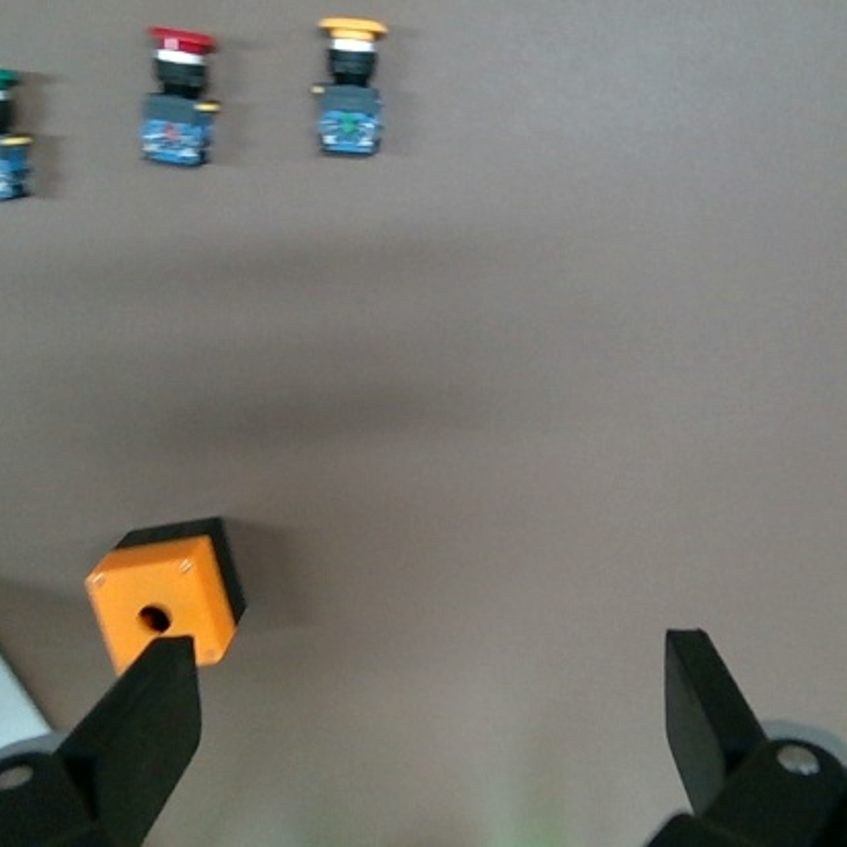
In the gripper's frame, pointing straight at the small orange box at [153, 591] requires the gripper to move down.
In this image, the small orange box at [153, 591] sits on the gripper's left.
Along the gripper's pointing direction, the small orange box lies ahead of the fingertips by 34 centimeters.
